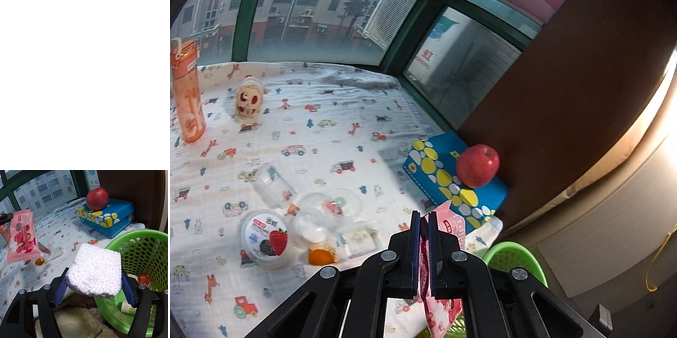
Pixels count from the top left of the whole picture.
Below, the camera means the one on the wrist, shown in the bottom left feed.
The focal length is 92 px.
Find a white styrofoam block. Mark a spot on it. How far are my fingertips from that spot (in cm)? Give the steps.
Where the fingertips would meet: at (94, 271), depth ≈ 12.9 cm
White styrofoam block: at (96, 272), depth ≈ 10.3 cm
Ahead = object depth - fingertip depth = 10.3 - 12.9 = -2.6 cm
Right of the fingertips ≈ 0.2 cm
Down from the fingertips ≈ -0.6 cm
Total distance = √(ahead² + right² + down²) = √((-2.6)² + 0.2² + (-0.6)²) = 2.7 cm
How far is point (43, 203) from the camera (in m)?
0.682
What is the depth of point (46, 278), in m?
0.268
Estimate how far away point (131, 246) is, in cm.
26.9
